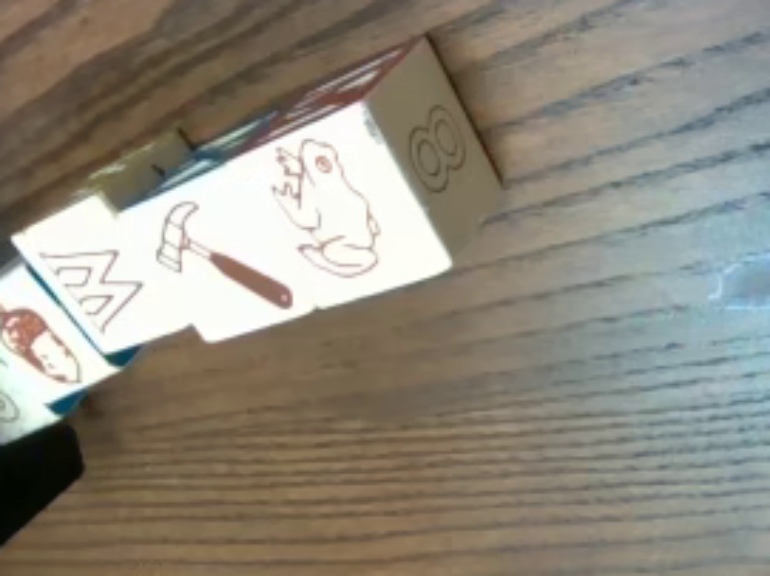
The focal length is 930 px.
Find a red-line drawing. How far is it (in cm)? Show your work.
Pixel: (322, 202)
Opposite edges: (299, 149), (354, 273)
Size in pixels = √((354 - 299)² + (273 - 149)²) = 136 px
Physical size ≈ 2.2 cm
Distance = focal length × physical size / size in pixels = 930 × 2.2 / 136 = 15.0 cm
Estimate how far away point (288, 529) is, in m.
0.270
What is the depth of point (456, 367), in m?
0.204
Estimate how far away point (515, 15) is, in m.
0.149
